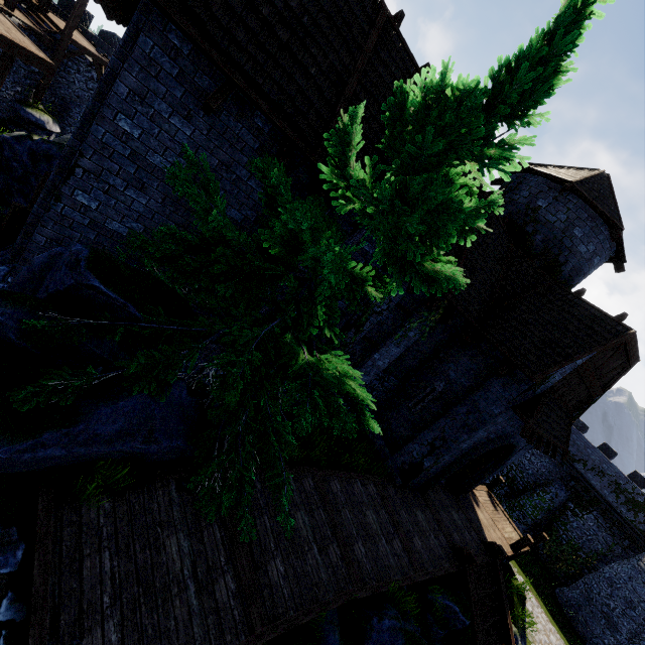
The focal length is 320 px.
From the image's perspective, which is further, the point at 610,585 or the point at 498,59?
the point at 610,585

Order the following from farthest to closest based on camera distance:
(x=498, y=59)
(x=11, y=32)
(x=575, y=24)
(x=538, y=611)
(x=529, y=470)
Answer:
1. (x=529, y=470)
2. (x=538, y=611)
3. (x=11, y=32)
4. (x=575, y=24)
5. (x=498, y=59)

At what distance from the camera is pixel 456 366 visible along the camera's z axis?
12047 mm

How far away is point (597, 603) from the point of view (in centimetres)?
2353

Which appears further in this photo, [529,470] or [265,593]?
[529,470]

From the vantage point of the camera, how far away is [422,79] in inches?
144

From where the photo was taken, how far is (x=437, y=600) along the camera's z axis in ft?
28.0

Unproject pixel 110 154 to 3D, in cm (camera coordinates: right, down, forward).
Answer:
(-354, -280, 538)

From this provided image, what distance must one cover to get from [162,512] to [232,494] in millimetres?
2513

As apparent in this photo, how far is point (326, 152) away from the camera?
6.21 metres

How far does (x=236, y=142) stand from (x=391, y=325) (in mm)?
6951

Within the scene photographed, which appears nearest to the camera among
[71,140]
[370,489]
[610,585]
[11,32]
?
[71,140]

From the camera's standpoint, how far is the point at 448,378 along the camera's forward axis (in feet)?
39.5

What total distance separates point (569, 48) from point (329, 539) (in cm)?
963

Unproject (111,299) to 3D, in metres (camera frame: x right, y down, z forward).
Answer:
(-2.58, -0.28, 3.93)

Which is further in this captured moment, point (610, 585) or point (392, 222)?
point (610, 585)

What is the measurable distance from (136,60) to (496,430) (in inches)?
537

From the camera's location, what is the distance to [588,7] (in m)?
3.96

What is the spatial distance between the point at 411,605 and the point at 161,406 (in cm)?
750

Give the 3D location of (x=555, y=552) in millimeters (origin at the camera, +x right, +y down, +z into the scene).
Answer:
(20889, 20619, 28875)

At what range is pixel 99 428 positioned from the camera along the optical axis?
3.86m

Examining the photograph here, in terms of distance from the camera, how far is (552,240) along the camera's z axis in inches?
488

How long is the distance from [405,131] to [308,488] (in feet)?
26.5
